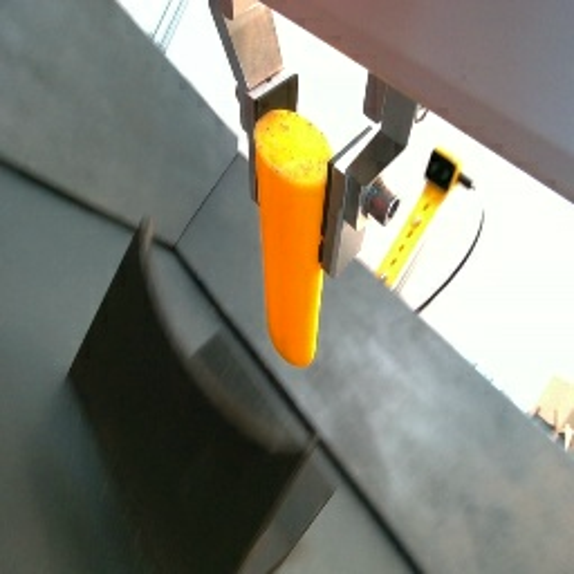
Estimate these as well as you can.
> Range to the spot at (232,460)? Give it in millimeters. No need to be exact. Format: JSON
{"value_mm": 133}
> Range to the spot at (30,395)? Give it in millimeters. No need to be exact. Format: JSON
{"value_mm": 160}
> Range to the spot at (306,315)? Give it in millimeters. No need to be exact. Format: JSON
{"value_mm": 156}
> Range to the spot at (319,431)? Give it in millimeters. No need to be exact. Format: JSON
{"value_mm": 349}
